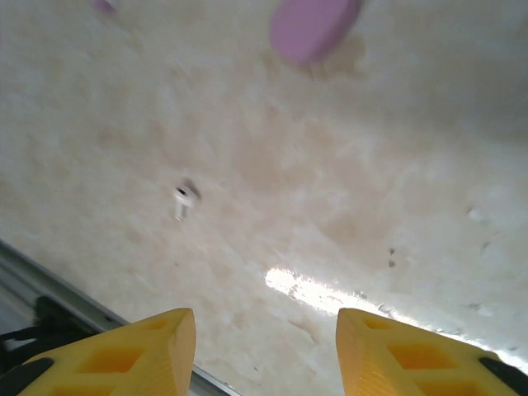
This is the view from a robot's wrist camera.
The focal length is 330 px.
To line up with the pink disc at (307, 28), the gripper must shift right.
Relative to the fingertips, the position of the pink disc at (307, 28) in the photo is higher.
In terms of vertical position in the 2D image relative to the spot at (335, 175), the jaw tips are further down.
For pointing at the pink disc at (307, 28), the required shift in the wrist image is up.
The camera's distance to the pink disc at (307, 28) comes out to 7.8 inches.
